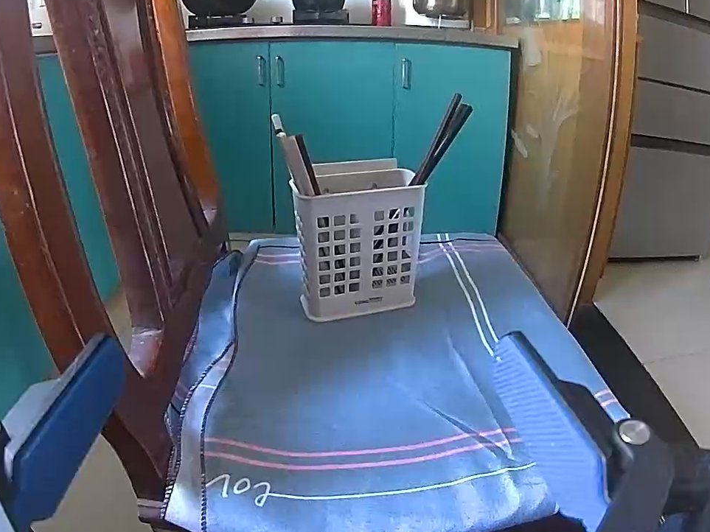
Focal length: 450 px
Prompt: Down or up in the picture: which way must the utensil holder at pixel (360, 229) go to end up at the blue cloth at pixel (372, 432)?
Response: down

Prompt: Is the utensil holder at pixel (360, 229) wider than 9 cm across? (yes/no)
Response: yes

